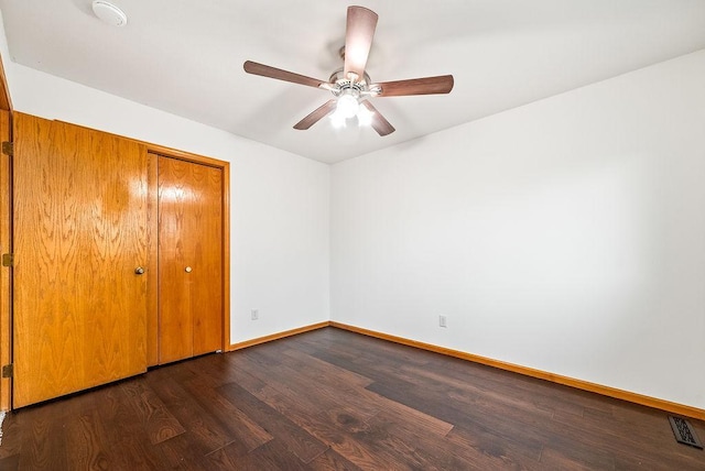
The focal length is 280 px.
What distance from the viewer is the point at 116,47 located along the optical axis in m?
1.86

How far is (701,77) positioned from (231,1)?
3.09 metres

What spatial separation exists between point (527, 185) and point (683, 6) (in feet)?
4.41

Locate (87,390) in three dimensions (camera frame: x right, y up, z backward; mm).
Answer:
(-2108, -1232, -2221)

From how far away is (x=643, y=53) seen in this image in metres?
1.95

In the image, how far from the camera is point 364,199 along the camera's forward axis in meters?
3.96

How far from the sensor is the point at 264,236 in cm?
355

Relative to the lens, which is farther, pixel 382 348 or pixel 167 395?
pixel 382 348

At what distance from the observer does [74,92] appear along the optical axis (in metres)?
2.26

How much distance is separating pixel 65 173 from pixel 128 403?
1805 millimetres

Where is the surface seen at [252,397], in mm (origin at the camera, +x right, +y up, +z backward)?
(-768, -1252, -2150)

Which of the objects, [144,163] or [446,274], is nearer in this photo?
[144,163]

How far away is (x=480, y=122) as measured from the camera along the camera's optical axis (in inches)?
114

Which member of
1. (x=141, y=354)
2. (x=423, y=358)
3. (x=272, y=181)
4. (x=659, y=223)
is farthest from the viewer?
(x=272, y=181)

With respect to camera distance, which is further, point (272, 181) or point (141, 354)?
point (272, 181)

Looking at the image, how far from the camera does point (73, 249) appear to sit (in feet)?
7.07

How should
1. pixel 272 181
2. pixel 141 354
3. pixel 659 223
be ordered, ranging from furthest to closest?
1. pixel 272 181
2. pixel 141 354
3. pixel 659 223

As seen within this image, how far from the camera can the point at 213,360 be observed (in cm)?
289

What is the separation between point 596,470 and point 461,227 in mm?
2045

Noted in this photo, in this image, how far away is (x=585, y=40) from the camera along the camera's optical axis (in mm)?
1817

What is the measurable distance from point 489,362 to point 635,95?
8.36 ft

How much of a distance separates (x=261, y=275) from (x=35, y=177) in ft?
6.86

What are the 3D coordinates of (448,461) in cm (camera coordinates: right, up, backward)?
(52, -123, -151)
